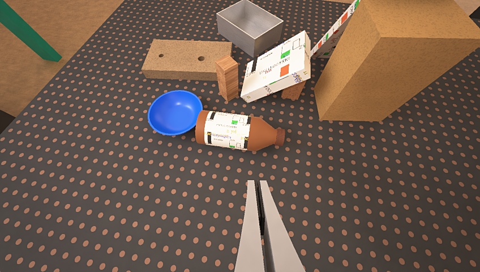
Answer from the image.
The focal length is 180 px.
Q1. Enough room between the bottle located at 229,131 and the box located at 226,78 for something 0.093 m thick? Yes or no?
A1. no

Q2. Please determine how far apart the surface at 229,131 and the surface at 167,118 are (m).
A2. 0.150

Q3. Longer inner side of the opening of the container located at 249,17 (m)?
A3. 0.130

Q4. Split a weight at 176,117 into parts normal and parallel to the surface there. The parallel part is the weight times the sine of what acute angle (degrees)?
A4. 0

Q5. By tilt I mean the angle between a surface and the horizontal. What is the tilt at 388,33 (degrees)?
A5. 0

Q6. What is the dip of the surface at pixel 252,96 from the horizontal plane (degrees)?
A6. 90

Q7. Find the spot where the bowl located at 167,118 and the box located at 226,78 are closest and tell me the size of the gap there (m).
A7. 0.051

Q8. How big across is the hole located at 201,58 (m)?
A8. 0.016

